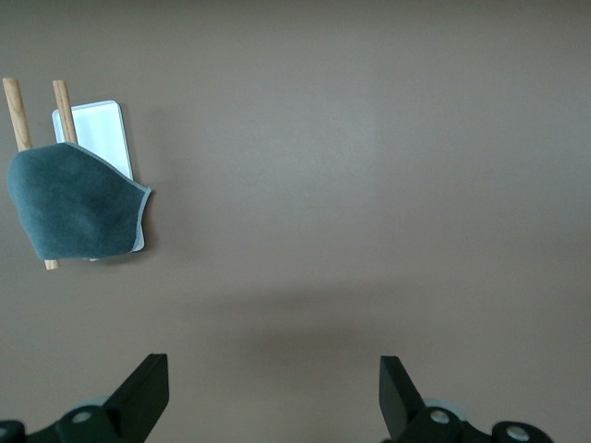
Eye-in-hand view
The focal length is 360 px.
(1) Find the towel. Give the pixel, then the depth in cm. Don't guess: give "None" if it isn't shown.
Solution: column 78, row 204, 46 cm
